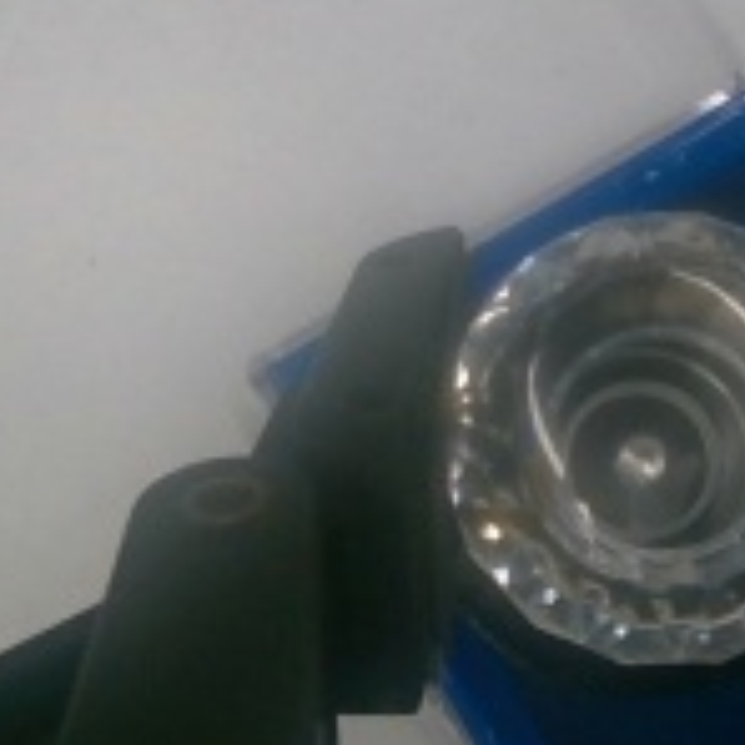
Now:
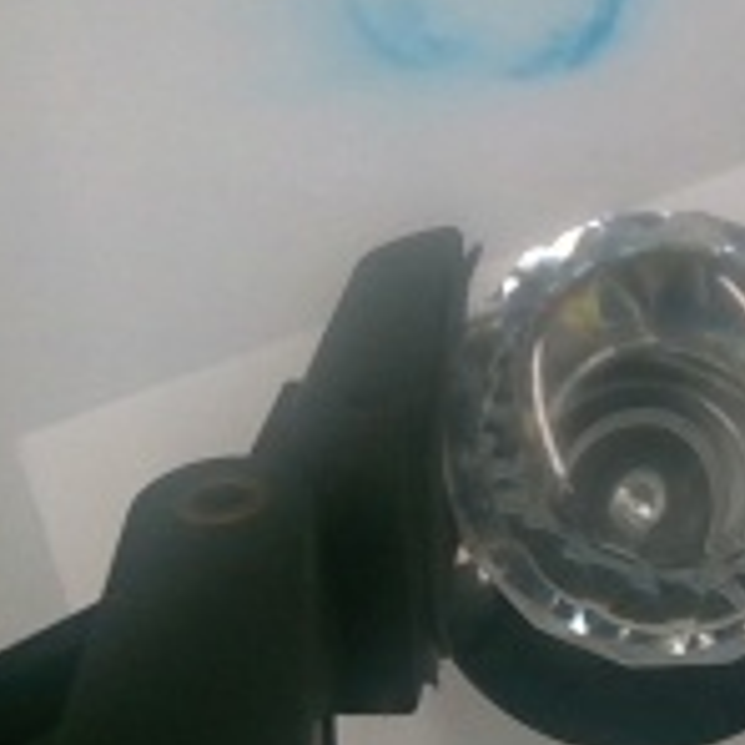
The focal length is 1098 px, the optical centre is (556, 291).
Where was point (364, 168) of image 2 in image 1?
out of view
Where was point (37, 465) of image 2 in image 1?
out of view
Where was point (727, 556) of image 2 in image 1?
moved
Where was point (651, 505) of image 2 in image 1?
moved
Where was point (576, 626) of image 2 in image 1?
moved
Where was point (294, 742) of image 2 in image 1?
on the gripper
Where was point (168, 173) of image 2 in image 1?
out of view
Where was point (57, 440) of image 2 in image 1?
out of view
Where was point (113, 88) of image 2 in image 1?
out of view
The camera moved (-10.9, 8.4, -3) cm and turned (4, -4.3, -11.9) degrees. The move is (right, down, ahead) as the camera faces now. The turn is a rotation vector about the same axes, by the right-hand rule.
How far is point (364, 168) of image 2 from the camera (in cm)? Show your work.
Match in image 1: out of view, so can't triangulate
Depth: about 17.8 cm
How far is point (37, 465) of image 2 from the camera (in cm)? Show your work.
Match in image 1: out of view, so can't triangulate
Depth: about 16.1 cm
